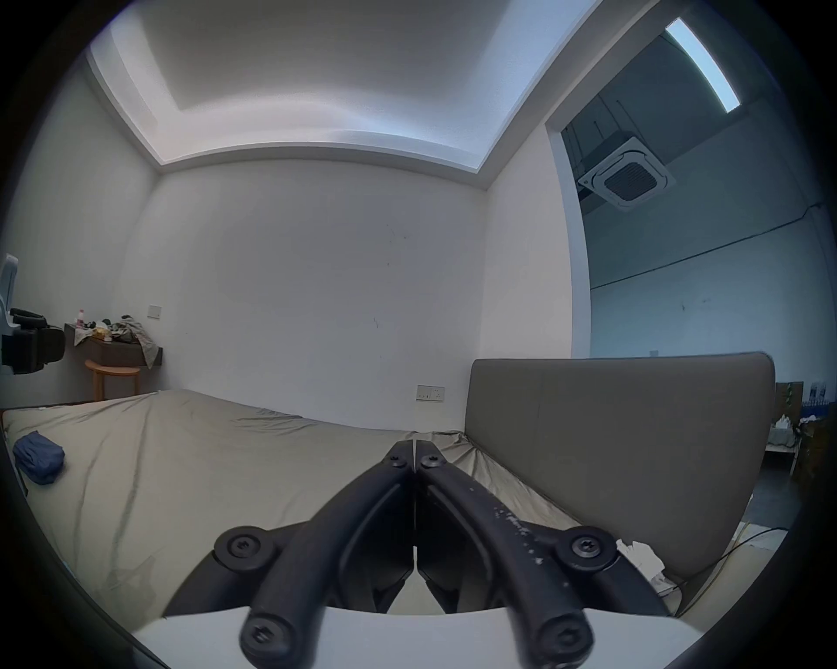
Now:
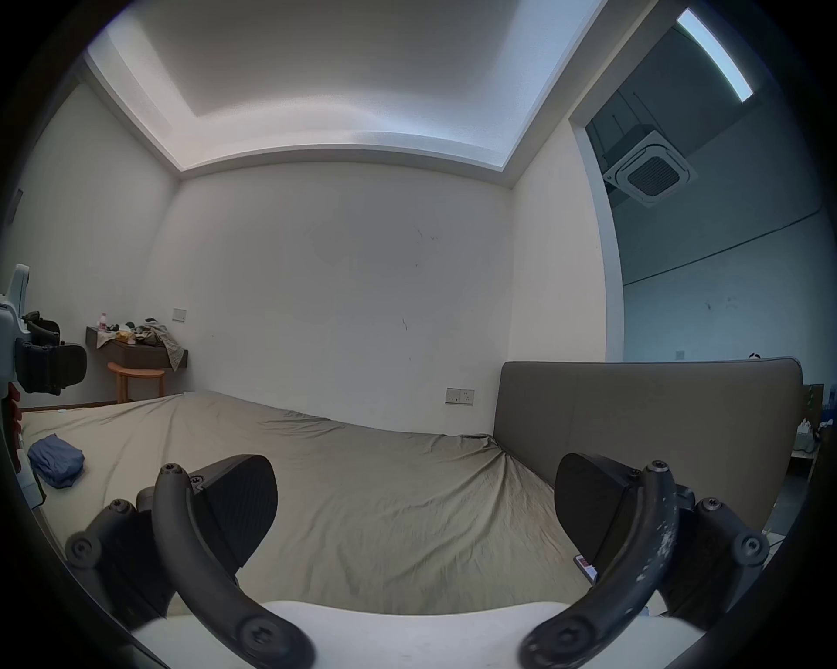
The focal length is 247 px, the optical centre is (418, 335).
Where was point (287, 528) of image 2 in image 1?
[258, 521]
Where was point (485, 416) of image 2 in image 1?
[457, 412]
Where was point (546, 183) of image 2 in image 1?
[520, 185]
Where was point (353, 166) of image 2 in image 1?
[330, 164]
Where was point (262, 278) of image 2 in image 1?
[236, 275]
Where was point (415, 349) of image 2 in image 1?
[386, 347]
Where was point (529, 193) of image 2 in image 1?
[502, 195]
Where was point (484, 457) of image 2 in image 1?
[454, 452]
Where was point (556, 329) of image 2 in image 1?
[524, 328]
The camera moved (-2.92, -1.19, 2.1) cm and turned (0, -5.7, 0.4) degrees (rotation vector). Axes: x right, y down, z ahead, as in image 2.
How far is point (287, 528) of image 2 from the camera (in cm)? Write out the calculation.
Match in image 1: (258, 521)
Lens distortion: too large to triangulate
Depth ≈ 41.7 cm
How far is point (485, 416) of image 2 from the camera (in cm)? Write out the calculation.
Match in image 1: (457, 412)
Lens distortion: small
Without the rotation = (457, 412) rotated by (0, 5.7, -0.4) degrees = (483, 413)
Parallax in y = 413 - 416 = -3 px, too small to triangulate
Depth ≈ 151.4 cm
